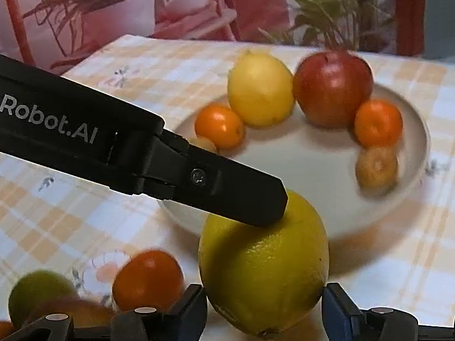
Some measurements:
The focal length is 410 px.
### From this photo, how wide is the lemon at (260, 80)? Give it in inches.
2.0 inches

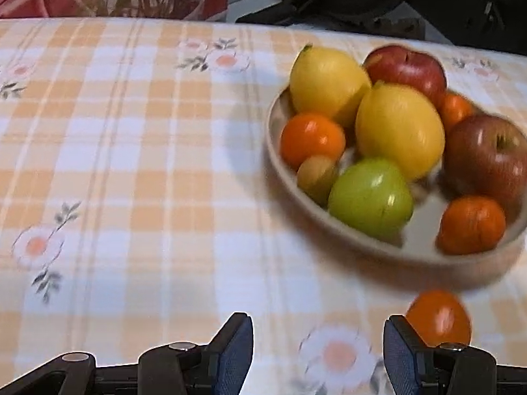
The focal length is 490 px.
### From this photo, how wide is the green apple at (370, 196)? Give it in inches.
1.8 inches

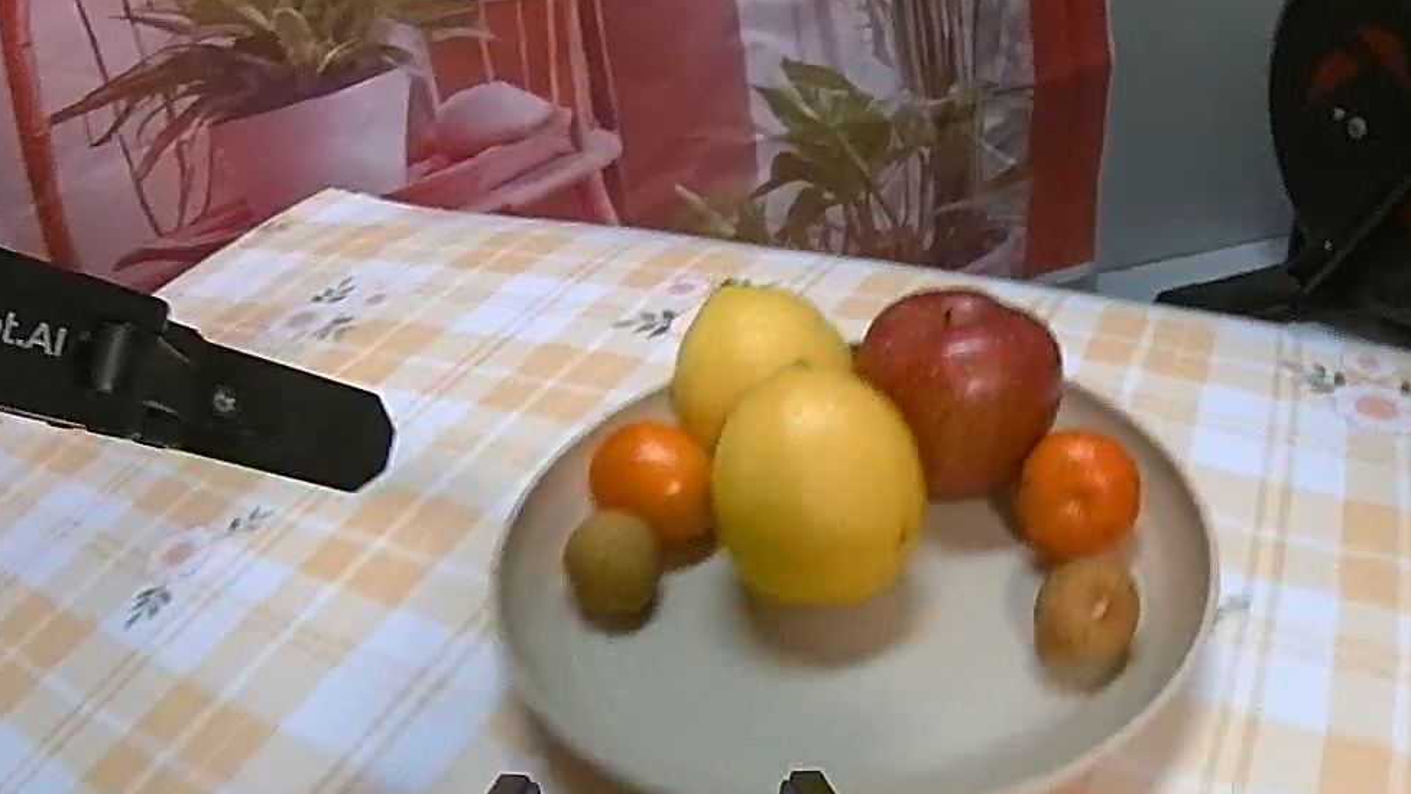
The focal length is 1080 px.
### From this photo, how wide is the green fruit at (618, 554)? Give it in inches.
1.1 inches

